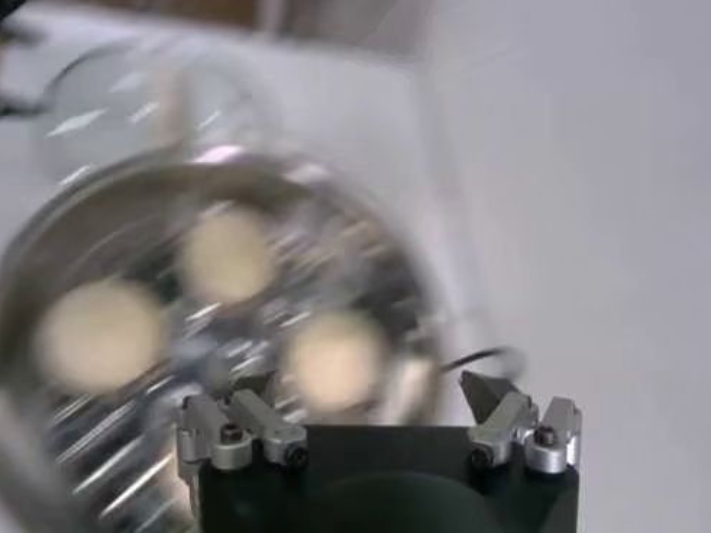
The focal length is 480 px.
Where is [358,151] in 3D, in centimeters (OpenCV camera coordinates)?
(0.4, -16.6, 69.7)

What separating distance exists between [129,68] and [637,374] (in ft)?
2.500

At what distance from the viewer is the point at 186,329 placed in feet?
1.187

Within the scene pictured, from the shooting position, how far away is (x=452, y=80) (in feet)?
2.397

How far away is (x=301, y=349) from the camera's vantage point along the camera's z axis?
35.7 cm

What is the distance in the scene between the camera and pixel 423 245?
0.648 m

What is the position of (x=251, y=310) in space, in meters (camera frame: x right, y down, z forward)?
(-0.084, 0.035, 0.384)

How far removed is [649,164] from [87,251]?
0.559m

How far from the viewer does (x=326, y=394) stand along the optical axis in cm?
35.2

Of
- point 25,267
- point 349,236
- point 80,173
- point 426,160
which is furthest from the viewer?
point 426,160

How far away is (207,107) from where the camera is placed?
653 mm

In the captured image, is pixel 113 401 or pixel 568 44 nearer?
pixel 113 401

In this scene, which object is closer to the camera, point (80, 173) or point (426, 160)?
point (80, 173)

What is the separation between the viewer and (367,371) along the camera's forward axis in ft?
1.160

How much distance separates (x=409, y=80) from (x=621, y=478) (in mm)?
650

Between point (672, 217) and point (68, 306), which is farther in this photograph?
point (672, 217)

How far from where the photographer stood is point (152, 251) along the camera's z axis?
384mm

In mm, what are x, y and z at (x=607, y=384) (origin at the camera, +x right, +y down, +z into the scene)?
(311, 146, 593)

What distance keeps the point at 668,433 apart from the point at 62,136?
0.803m

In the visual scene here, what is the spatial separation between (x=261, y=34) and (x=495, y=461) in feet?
5.150

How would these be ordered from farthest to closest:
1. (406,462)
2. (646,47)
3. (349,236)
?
1. (646,47)
2. (349,236)
3. (406,462)

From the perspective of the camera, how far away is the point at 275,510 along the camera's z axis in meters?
0.126

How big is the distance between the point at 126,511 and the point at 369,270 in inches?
9.22
